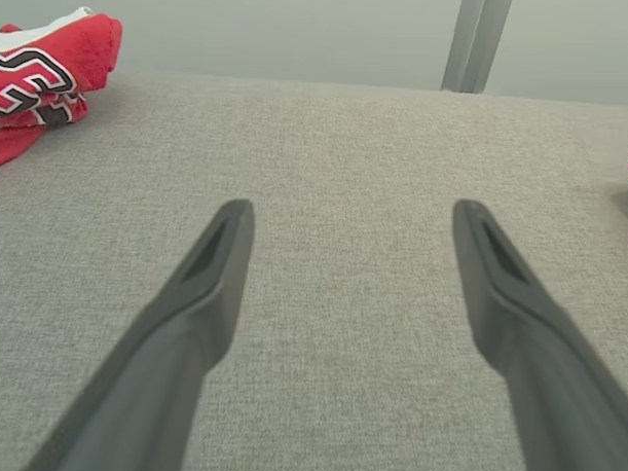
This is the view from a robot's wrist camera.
How far is the surface at column 440, row 353 from where the picture was taken in cm? Answer in a sentence.
The depth is 22.9 centimeters.
which one closer to camera, the surface at column 540, row 68 or the surface at column 538, row 168? Answer in a sentence.
The surface at column 538, row 168 is in front.
Would you say the surface at column 552, row 104 is behind the surface at column 325, row 3, depth-wise, from the camera's view?
No
Looking at this photo, what's the depth of the surface at column 300, row 313 in cm? Tell me briefly.
Close to 23.9 centimeters.
